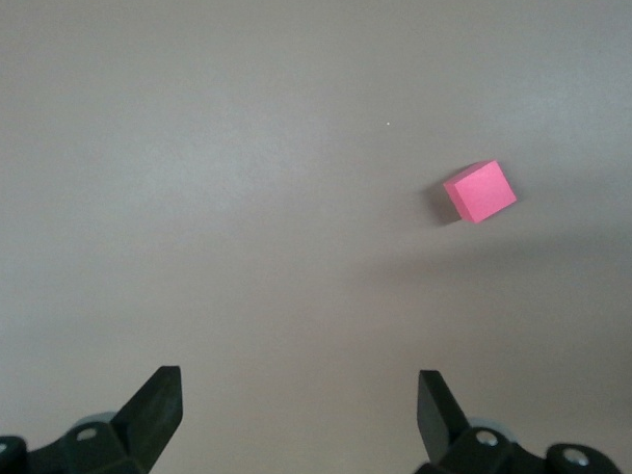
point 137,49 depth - 22.5 in
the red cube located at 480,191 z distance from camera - 19.9 in
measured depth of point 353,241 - 23.1 in
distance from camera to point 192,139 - 23.0 in
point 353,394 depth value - 24.4 in
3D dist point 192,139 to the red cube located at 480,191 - 15.9 in
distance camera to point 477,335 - 23.3 in
